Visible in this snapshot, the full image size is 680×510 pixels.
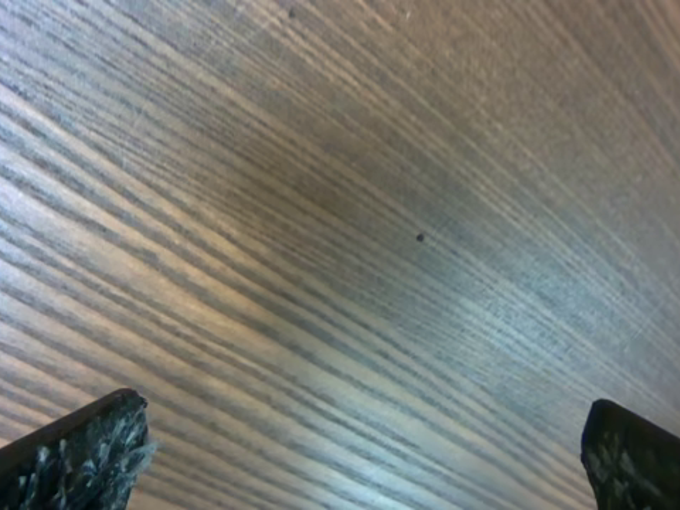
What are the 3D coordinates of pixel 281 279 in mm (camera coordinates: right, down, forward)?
(-16, 7, 132)

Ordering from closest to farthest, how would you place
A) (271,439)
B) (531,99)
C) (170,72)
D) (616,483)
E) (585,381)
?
(616,483) → (170,72) → (531,99) → (271,439) → (585,381)

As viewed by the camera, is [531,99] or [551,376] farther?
[551,376]

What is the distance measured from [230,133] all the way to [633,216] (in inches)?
5.27

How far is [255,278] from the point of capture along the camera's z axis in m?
0.13

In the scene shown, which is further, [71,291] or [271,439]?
[271,439]

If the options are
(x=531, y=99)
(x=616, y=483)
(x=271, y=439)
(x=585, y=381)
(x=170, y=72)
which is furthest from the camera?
(x=585, y=381)

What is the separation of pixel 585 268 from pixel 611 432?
84 millimetres

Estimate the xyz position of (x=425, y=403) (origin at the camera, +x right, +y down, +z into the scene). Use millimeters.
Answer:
(30, 52, 159)

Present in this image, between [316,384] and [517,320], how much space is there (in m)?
0.07

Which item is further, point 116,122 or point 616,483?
point 116,122

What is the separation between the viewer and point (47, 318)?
12.2 centimetres

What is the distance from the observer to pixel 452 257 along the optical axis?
141mm

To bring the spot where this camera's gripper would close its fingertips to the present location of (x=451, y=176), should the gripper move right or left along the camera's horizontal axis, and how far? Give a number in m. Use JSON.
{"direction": "right", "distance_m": 0.027}

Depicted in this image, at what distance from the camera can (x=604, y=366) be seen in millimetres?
173

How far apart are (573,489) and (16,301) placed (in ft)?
0.72

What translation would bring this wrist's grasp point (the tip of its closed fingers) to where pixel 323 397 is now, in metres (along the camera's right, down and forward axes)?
(-0.011, 0.012, 0.054)

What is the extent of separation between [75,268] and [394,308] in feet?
0.29

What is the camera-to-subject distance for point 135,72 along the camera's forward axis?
107 millimetres

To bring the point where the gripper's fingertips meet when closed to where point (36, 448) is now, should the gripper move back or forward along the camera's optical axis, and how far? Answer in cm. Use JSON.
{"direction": "back", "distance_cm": 2.6}

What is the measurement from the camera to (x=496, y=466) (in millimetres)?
179

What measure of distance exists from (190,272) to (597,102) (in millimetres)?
128

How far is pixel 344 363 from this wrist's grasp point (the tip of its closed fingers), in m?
0.05

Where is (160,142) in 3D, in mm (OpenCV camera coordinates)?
(-43, -27, 113)

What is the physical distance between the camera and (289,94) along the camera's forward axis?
0.12 m

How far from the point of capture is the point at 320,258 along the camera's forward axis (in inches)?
5.19

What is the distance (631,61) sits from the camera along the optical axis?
13.1 centimetres
